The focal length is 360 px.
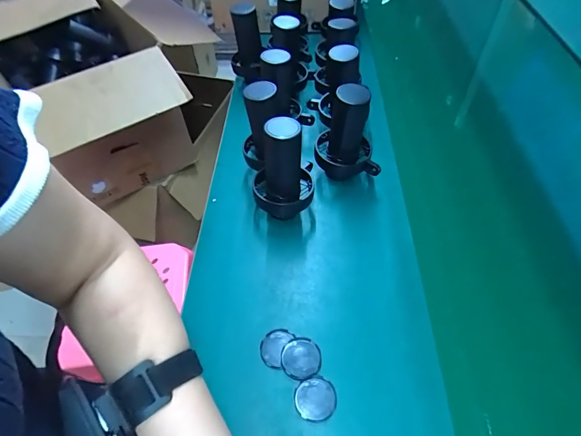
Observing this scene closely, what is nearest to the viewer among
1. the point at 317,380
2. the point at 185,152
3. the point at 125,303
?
the point at 125,303

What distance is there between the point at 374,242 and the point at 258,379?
0.912ft

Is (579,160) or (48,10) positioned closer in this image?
(48,10)

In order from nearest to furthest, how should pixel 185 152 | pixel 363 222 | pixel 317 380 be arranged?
pixel 317 380 < pixel 363 222 < pixel 185 152

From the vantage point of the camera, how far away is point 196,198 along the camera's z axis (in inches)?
46.59

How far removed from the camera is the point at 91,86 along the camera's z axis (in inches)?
32.64

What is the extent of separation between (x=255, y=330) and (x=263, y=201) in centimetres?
19.2

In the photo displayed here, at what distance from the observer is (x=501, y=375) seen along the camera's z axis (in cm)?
150.9

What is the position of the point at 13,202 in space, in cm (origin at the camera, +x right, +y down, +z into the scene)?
(-15.1, -0.8, 19.8)

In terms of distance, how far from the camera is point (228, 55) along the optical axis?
2.196m

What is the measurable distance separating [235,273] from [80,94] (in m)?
0.585

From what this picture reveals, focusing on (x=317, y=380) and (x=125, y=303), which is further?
(x=317, y=380)

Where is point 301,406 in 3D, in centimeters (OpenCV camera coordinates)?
(1.4, 22.7, 43.6)

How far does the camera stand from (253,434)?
41.8cm

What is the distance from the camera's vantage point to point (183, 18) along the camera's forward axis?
3.720 feet

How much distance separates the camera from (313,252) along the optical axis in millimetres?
572

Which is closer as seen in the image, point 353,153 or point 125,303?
point 125,303

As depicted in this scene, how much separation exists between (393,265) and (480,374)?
130.3 centimetres

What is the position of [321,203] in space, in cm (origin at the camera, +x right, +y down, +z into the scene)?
(5.4, -2.6, 63.5)

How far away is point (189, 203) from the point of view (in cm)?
119.6

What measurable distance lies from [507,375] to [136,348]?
1.676 metres

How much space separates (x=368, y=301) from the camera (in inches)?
20.63

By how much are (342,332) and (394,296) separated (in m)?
0.099
